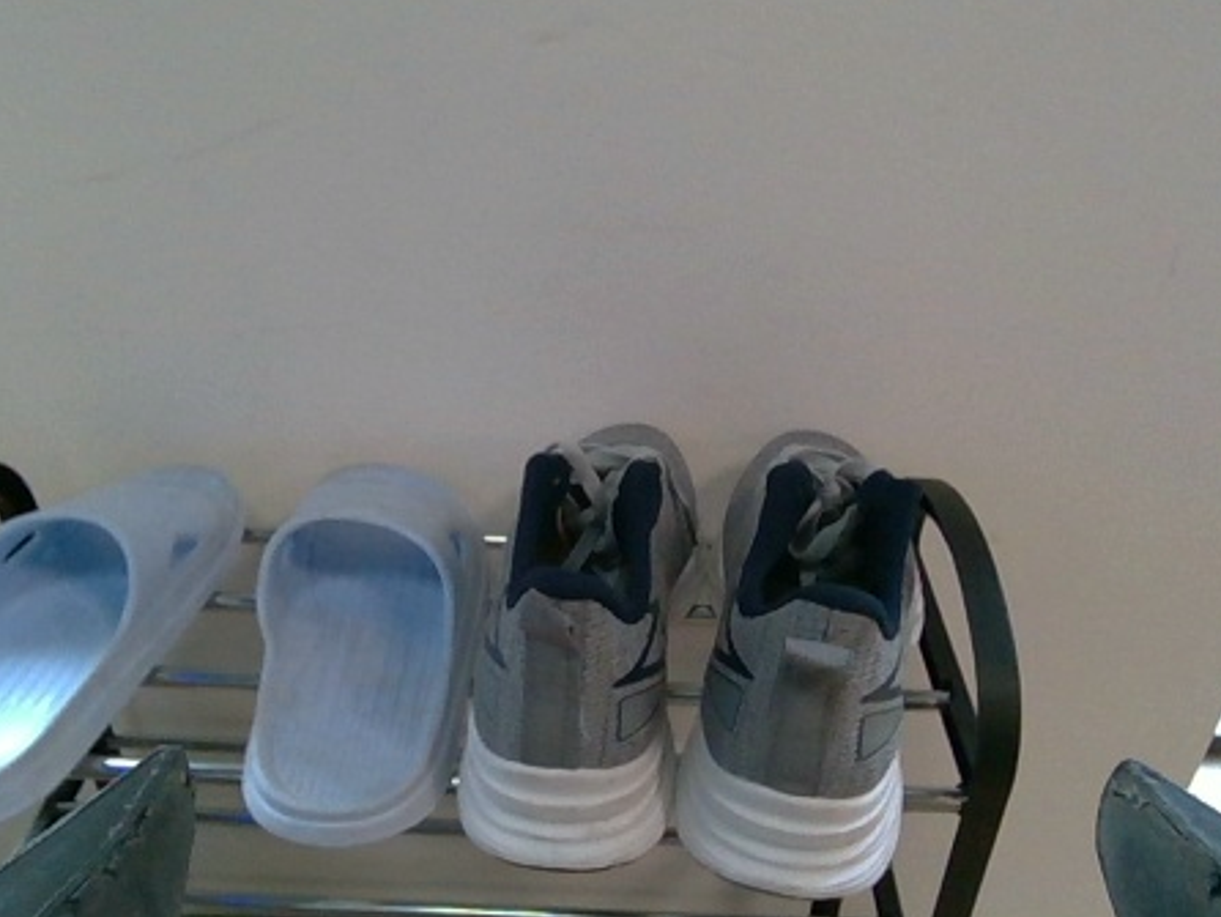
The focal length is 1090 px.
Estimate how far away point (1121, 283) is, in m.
0.520
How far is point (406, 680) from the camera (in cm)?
46.8
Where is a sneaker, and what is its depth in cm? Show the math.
Position in the image: (568, 776)
Endpoints: (488, 635), (662, 653)
Apparent span = sqrt((662 - 488)**2 + (653 - 635)**2) = 175 px
Actual span ~ 6.7 cm
Distance from the camera = focal length * actual span / apparent span = 1090 * 6.7 / 175 = 41.7 cm
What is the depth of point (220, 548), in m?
0.553
